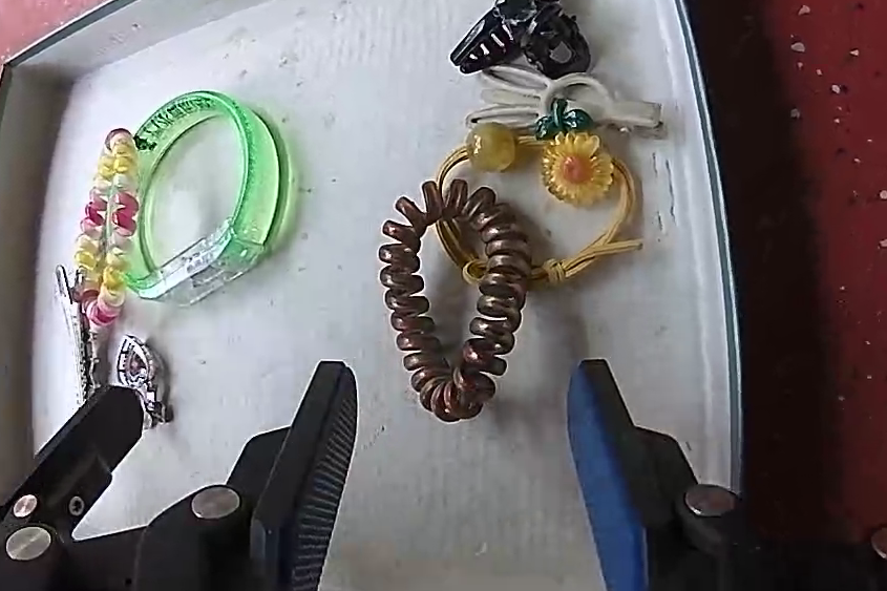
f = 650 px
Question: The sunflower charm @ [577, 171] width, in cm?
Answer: 1.7 cm.

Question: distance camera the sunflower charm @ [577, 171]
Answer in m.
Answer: 0.159 m.

